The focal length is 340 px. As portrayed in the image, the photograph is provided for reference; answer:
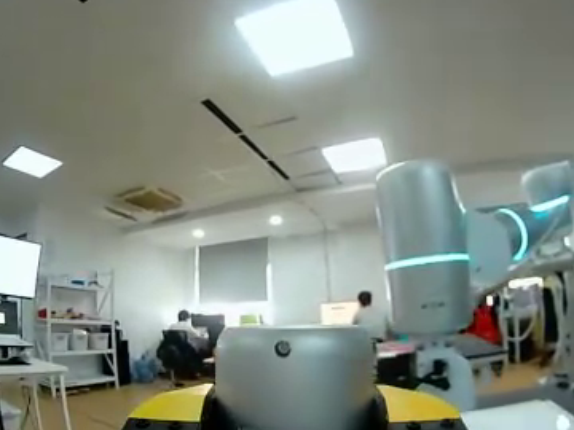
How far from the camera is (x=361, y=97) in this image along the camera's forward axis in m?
2.601

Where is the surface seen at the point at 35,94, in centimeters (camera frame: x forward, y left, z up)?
(201.7, 199.8, 100.8)

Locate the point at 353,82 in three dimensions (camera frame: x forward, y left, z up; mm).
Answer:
(2406, -492, 1025)

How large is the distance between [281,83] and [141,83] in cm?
105.3

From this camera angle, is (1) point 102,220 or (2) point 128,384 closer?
(2) point 128,384

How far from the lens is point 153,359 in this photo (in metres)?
4.930

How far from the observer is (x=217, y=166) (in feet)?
11.931

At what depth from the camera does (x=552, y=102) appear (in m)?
2.336

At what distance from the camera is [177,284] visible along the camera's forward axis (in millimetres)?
5846

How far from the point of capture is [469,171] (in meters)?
3.718

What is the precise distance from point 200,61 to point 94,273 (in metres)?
3.838

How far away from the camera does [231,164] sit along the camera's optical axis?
3625 millimetres

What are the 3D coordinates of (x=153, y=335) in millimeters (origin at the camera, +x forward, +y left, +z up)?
(5106, 2261, -1977)

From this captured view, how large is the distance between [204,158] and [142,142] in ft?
2.271

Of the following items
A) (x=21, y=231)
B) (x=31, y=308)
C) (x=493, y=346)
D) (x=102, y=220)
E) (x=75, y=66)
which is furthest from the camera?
(x=102, y=220)

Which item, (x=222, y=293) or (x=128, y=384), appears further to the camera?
(x=222, y=293)

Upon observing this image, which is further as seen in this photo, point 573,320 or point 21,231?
point 21,231

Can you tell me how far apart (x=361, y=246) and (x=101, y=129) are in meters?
3.870

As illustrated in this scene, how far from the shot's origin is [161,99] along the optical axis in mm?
2431

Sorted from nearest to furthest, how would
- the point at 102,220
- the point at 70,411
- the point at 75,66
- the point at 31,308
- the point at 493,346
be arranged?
the point at 493,346 → the point at 75,66 → the point at 70,411 → the point at 31,308 → the point at 102,220

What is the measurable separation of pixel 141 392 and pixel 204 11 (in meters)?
4.375

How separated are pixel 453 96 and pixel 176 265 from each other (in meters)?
5.231

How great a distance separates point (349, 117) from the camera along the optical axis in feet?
9.380
